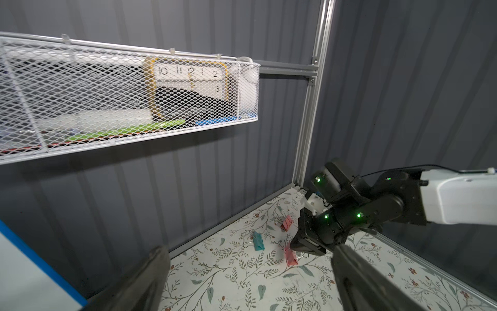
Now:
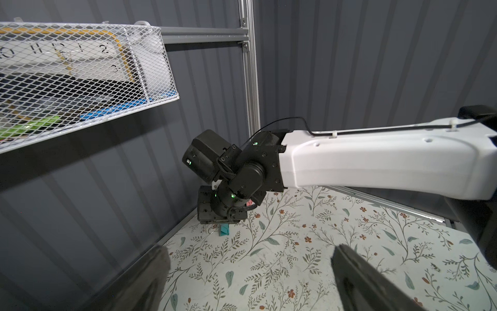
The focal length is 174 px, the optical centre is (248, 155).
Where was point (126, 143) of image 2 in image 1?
[202, 145]
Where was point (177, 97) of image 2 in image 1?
[256, 119]
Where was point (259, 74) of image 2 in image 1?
[318, 107]
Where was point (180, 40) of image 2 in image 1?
[262, 71]
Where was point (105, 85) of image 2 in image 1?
[214, 101]
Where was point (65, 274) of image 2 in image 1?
[135, 237]
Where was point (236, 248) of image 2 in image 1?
[270, 265]
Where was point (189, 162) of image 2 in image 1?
moved
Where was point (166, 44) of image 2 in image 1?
hidden
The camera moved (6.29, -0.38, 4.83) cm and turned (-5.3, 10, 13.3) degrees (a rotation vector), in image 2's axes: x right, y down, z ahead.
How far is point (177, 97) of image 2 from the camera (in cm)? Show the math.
In image 1: (256, 119)
Lens distortion: small
With the camera's turn undone = (256, 119) rotated by (5.3, -10, -13.3) degrees = (215, 104)
Parallax in x = 215 − 177 = 38 px
Pixels from centre = 215 − 248 = -33 px
Depth = (focal length × move right − pixels from centre × move ahead) ÷ parallax = (174 × 6.29 − (-33) × 4.83) ÷ 38 = (1094.46 − (-159.39)) ÷ 38 = 1253.85 ÷ 38 = 33.0 cm
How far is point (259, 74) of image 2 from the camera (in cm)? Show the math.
In image 1: (318, 107)
Lens distortion: small, but non-square pixels can throw off triangulation
Estimated depth ≈ 66.3 cm
